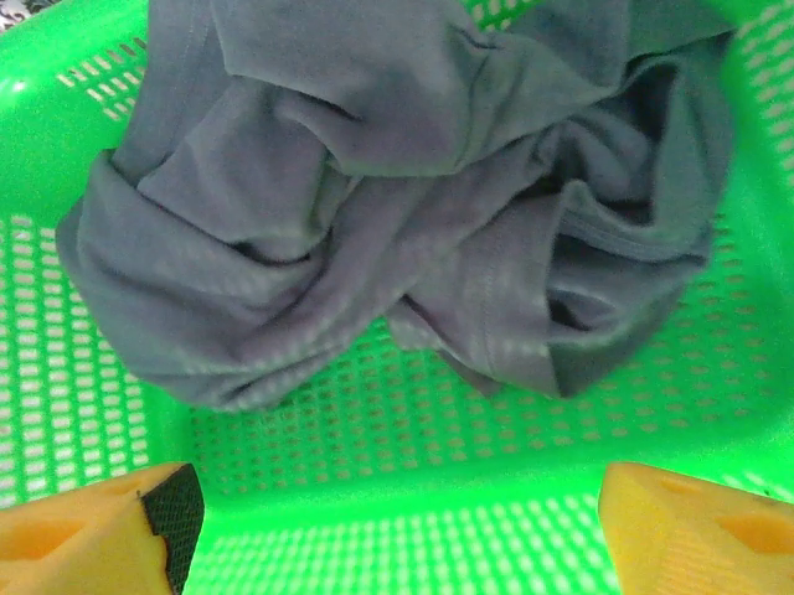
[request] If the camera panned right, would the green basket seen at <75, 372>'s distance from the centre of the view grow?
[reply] yes
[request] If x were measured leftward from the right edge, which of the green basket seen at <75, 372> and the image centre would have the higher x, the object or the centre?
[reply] the object
